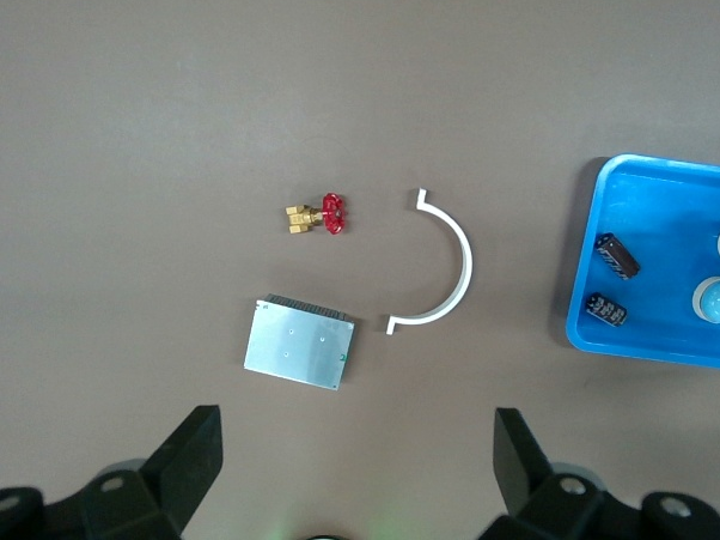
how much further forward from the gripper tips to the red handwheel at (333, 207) Close to 42.1cm.
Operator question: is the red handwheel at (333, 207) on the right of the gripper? no
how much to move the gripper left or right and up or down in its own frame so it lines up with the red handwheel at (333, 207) It's 5.7cm to the left and 8.8cm up.
